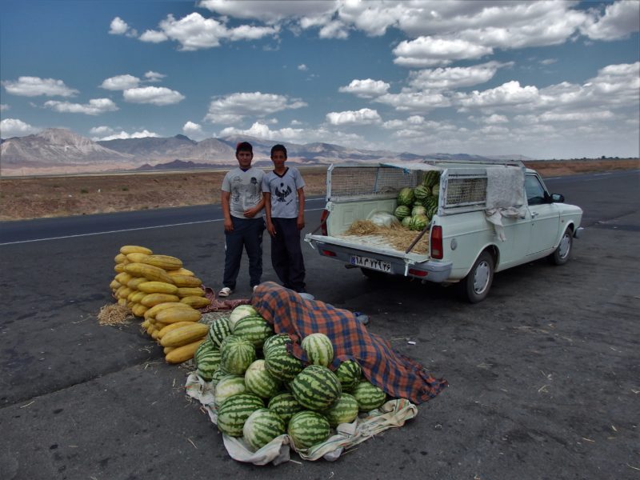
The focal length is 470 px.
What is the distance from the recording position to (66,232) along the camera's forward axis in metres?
13.3

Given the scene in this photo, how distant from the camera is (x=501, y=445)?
349cm

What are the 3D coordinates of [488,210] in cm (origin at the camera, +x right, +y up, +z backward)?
(237, 41, -657)

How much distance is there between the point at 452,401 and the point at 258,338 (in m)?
1.82

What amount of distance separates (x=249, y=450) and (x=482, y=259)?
14.7 feet

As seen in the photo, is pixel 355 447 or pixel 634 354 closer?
pixel 355 447

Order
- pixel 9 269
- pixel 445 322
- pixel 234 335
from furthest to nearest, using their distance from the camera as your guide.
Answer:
pixel 9 269, pixel 445 322, pixel 234 335

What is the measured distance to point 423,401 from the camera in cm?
411

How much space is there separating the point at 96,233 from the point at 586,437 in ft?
42.0

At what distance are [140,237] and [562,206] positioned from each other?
32.9 ft

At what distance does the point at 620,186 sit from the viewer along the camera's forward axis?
32.1 metres

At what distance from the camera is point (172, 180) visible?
4028cm

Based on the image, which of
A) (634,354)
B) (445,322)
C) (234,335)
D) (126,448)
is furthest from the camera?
(445,322)

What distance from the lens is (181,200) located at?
86.1ft

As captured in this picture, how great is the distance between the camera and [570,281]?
26.7ft

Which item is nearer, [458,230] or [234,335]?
[234,335]

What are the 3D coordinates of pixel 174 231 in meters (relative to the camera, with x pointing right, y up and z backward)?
(-4.17, 0.24, -13.43)

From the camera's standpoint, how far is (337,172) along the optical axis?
7348 millimetres

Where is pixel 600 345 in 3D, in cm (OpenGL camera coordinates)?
(322, -121, -537)

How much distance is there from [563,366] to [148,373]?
4.24 metres

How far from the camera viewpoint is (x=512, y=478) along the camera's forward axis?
3139mm

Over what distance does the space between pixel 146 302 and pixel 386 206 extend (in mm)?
4353

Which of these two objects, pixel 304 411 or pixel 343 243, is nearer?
pixel 304 411
